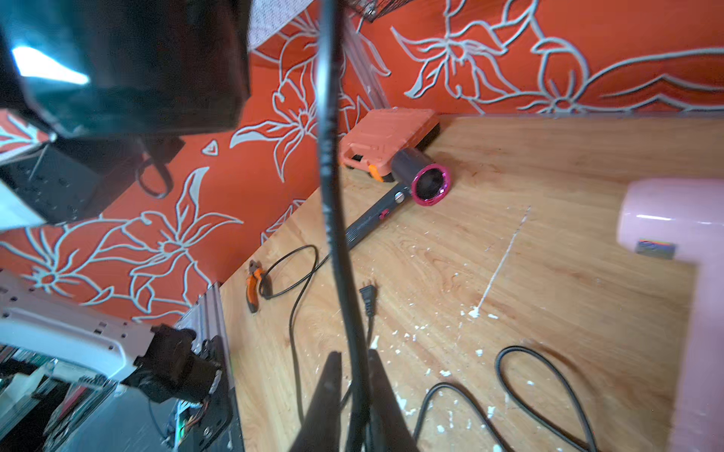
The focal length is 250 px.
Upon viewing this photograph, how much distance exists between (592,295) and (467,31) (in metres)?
0.482

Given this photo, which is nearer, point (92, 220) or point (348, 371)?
point (348, 371)

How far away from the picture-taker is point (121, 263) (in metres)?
0.616

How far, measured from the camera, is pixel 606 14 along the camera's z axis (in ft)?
1.136

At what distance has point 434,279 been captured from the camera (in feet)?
1.232

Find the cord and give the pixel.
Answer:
[329,157]

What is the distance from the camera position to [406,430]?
0.199 feet

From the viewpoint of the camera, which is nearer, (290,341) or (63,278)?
(290,341)

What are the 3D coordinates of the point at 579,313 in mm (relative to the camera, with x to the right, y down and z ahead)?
(235, 90, 263)

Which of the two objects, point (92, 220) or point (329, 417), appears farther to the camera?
point (92, 220)

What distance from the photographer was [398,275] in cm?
41.6

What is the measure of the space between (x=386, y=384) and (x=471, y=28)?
0.608 metres

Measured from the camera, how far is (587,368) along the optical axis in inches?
9.27

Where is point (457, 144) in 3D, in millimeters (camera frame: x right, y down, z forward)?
(224, -152, 547)

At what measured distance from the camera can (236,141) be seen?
67.3cm

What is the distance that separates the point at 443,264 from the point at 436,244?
0.041 metres

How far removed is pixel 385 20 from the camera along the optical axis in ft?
2.051

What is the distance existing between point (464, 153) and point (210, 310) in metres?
0.707
